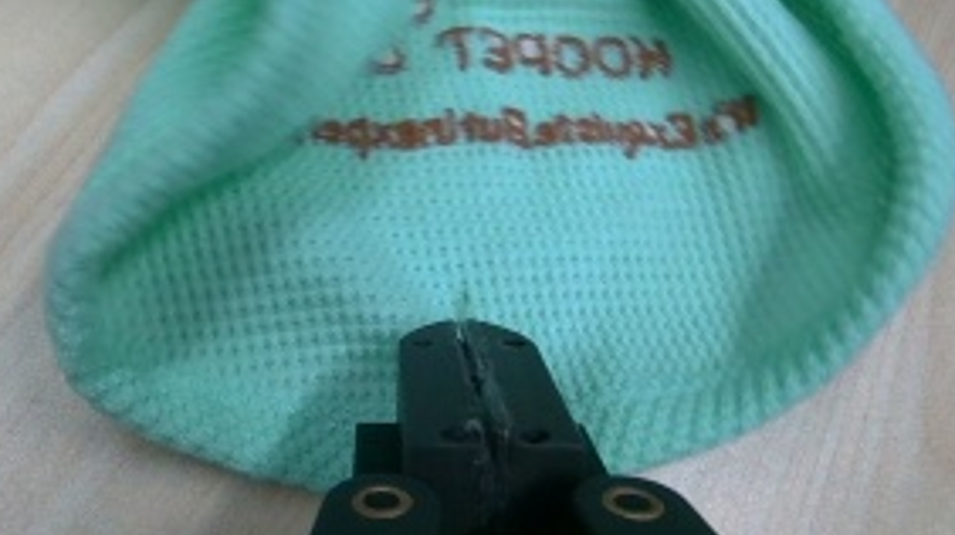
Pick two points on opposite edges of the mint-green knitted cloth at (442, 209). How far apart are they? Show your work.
Actual size ≈ 12.0 cm
Endpoints: (72, 209), (949, 209)
Size in the image = 949 - 72 = 877 px
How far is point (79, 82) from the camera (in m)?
0.126
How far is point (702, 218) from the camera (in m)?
0.112
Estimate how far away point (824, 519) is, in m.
0.120
